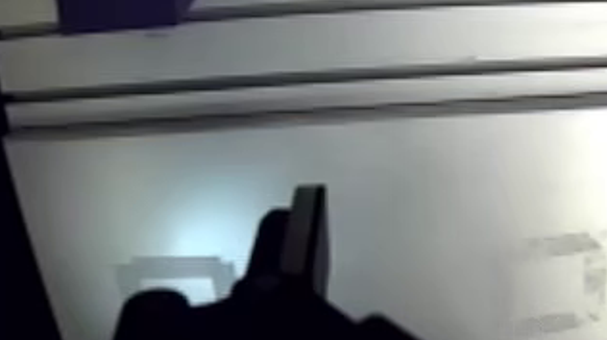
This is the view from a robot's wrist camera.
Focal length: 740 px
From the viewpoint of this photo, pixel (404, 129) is 0.514 m away.
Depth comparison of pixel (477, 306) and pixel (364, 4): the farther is pixel (477, 306).
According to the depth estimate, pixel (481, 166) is 0.525 m from the camera.
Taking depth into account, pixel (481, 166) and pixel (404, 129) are 0.064 m apart.
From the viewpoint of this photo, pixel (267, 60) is 0.504 m away.
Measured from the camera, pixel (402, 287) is 0.574 m away.
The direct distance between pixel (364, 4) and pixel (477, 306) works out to 0.261 m.
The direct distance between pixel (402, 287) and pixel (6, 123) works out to 0.332 m.
